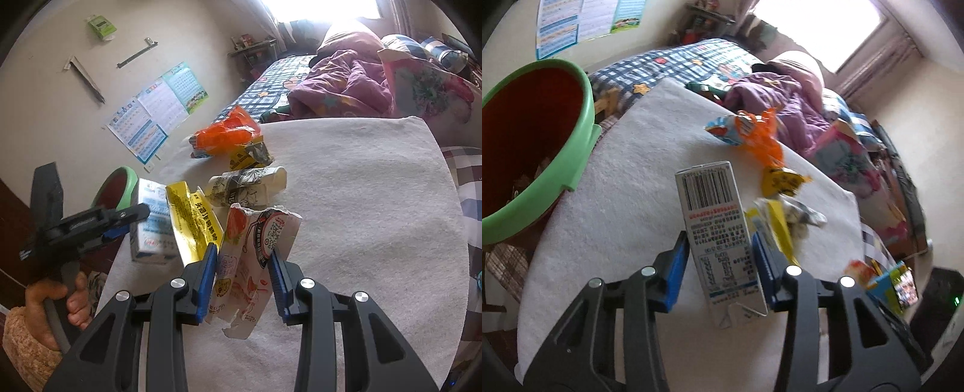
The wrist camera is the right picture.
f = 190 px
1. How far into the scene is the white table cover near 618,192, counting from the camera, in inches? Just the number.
6.3
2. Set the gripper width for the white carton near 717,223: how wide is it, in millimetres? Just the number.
36
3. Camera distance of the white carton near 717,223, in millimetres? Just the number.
107
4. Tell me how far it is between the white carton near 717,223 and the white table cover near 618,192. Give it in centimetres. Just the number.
11.2
